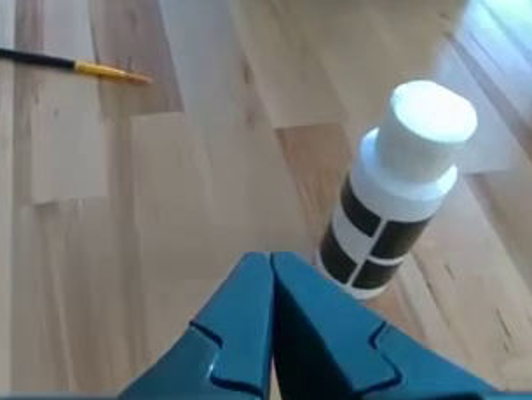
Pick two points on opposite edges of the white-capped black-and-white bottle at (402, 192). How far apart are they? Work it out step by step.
True size: about 3.3 cm
Edges: (352, 161), (435, 213)
Size in pixels = sqrt((435 - 352)^2 + (213 - 161)^2) = 98 px
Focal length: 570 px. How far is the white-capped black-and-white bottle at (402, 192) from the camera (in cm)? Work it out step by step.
Depth = focal length * true size / size in pixels = 570 * 3.3 / 98 = 19.2 cm
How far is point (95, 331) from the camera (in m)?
0.224
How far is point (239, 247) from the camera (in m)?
0.254
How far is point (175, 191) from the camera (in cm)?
27.0
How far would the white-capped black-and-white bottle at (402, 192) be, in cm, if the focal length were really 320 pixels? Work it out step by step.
Depth = focal length * true size / size in pixels = 320 * 3.3 / 98 = 10.8 cm
